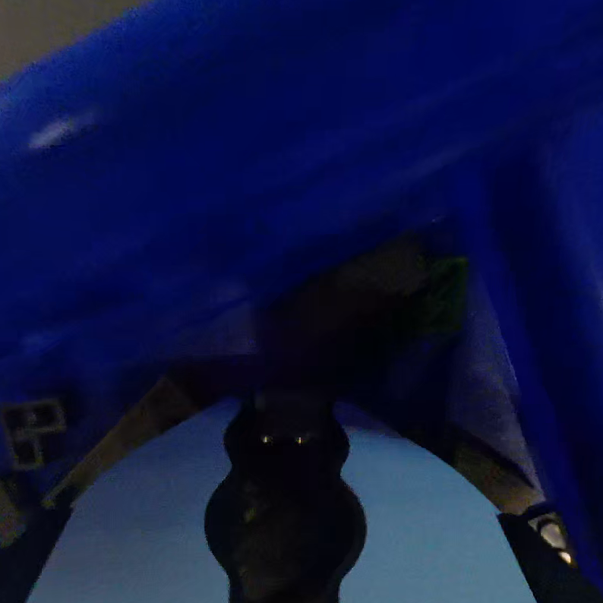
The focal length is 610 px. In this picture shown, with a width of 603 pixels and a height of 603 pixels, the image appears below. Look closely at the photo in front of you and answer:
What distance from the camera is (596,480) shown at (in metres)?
0.109

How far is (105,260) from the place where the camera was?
7.8 cm

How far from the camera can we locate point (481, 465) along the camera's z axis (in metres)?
0.135

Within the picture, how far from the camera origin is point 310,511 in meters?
0.139

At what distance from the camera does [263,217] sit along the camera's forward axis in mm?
88

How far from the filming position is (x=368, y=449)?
107mm
